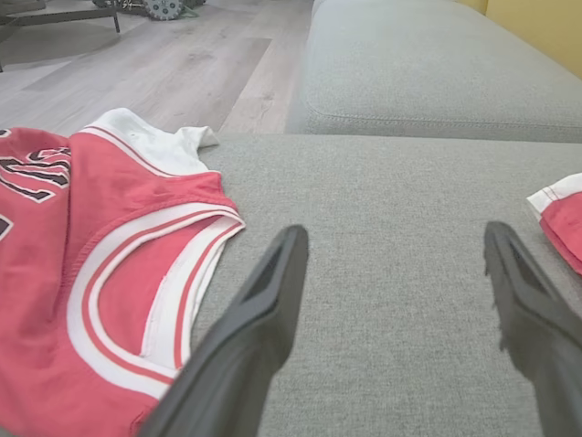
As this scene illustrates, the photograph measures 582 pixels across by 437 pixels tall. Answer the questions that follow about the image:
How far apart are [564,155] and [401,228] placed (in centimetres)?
24.2

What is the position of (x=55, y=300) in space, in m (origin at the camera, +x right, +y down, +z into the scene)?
(-0.124, 0.044, 0.273)

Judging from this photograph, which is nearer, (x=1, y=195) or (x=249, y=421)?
(x=249, y=421)

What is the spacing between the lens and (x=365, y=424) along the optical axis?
21.1 centimetres

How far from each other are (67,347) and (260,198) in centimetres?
16.8

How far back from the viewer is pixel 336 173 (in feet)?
1.312

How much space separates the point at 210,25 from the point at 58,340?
2651 mm

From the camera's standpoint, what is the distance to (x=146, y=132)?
453 millimetres

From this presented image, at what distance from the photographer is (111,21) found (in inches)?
103.20

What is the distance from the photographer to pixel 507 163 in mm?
408

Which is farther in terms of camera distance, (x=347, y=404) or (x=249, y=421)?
(x=347, y=404)

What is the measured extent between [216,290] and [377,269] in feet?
0.328

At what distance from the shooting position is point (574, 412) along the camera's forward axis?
0.186 ft

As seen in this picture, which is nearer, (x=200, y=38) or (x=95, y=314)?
(x=95, y=314)

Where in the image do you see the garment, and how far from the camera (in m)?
(37, 280), 0.265 m

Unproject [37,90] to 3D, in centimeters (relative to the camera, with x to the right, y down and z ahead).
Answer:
(-85.2, -43.9, 170.5)

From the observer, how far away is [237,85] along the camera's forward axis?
5.756 ft

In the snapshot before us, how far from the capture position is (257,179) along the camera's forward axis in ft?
1.313
